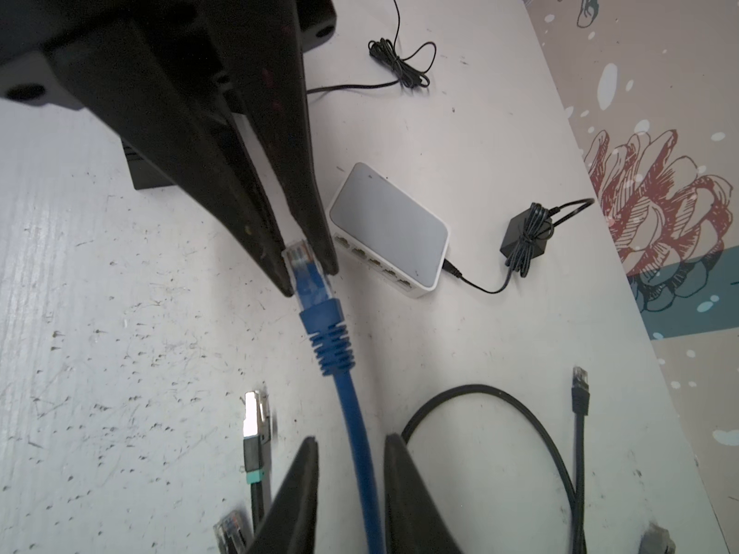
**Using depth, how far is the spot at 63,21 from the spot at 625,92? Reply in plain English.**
I get 663 mm.

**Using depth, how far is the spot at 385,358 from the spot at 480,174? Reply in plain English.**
I get 241 mm.

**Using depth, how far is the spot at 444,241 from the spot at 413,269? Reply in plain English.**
I get 45 mm.

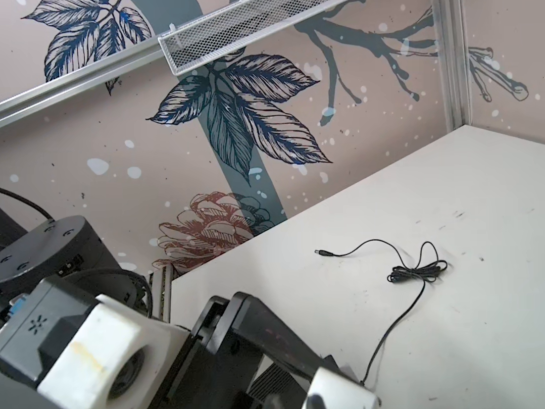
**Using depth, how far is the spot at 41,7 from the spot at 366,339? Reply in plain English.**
I get 654 mm.

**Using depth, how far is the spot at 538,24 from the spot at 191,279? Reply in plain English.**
I get 736 mm.

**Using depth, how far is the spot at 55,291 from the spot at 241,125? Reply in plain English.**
I get 579 mm.

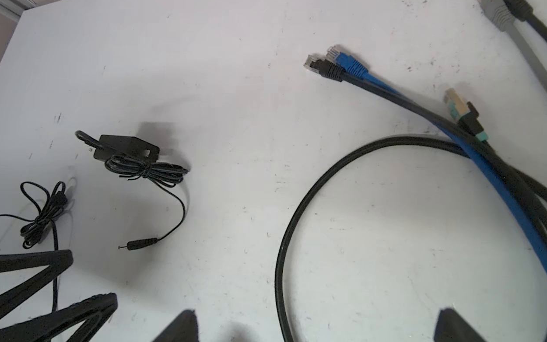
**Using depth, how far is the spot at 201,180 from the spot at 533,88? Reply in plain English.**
I get 289 mm.

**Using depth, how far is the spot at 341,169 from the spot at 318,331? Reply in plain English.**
I get 115 mm.

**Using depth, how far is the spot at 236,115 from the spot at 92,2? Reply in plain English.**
I get 379 mm.

